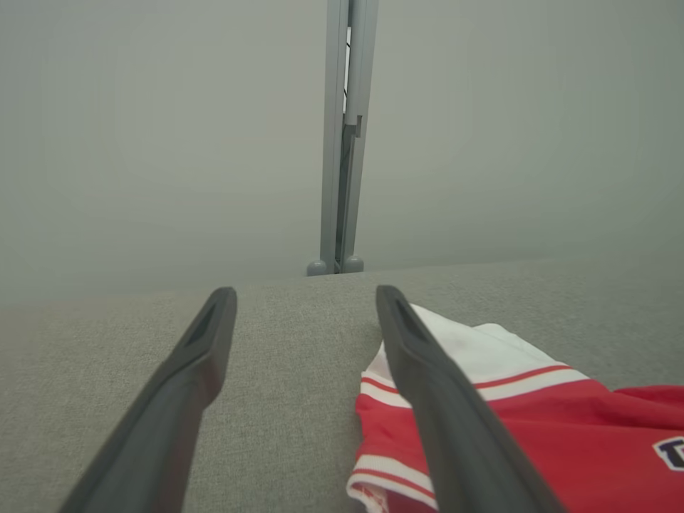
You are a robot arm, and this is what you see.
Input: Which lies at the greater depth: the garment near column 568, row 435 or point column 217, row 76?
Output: Point column 217, row 76.
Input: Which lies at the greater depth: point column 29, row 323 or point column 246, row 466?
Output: Point column 29, row 323.
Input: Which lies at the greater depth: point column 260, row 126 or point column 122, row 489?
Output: Point column 260, row 126.
